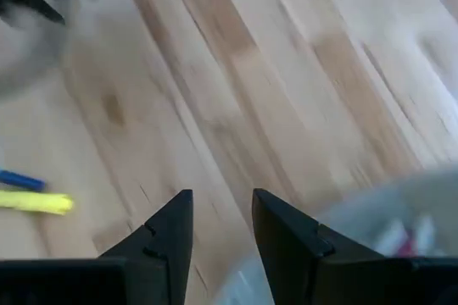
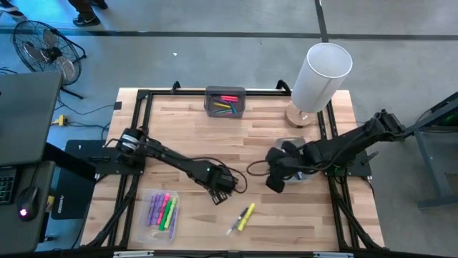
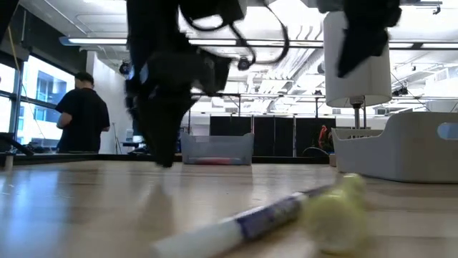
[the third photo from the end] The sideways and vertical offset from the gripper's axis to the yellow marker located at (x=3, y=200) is 19.2 cm left and 7.3 cm down.
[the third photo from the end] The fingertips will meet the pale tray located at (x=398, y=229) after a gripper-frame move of 15.8 cm right, 8.5 cm down and 9.8 cm forward.
